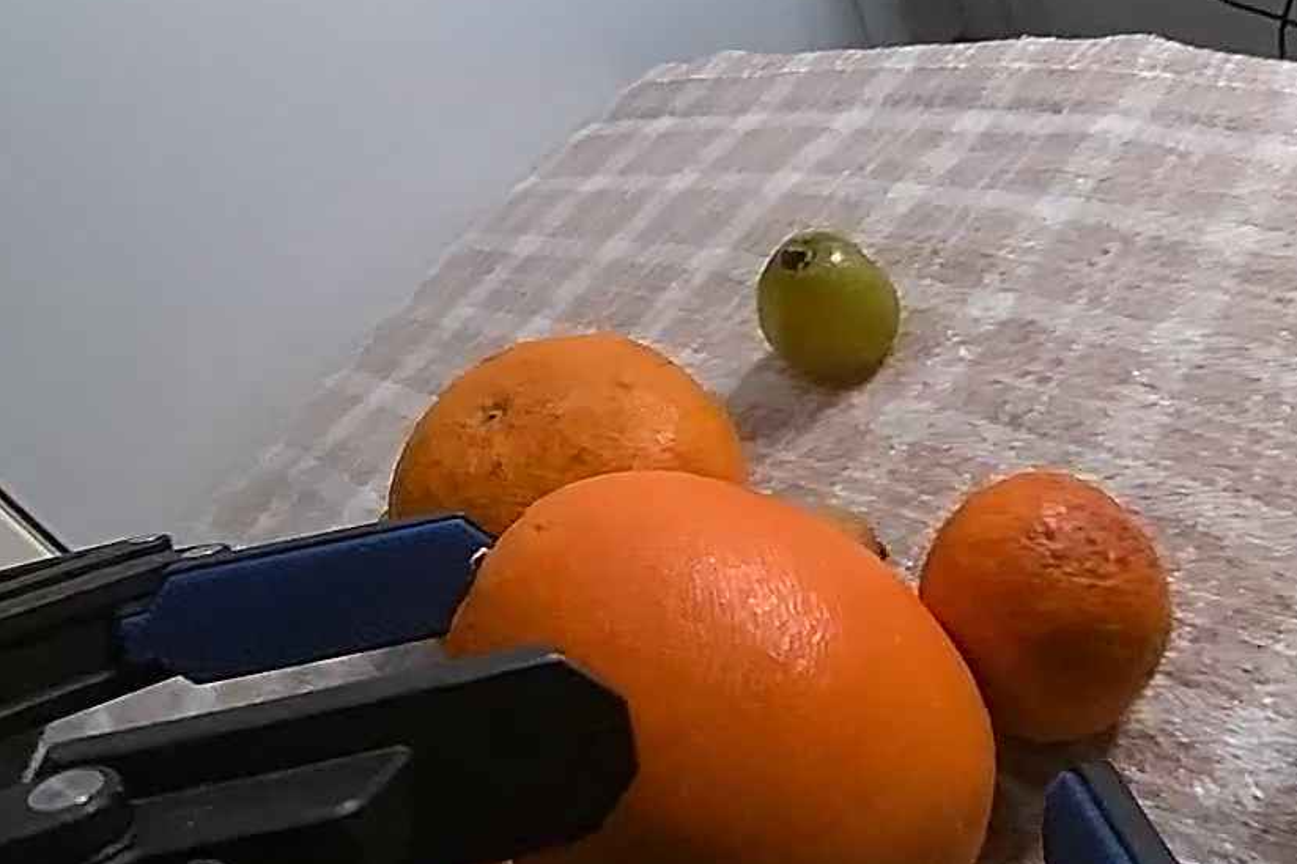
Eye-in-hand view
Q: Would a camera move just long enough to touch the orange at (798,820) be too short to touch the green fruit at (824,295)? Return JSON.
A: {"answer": "yes"}
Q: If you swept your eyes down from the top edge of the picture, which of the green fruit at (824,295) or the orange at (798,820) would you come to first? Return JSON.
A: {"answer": "the green fruit"}
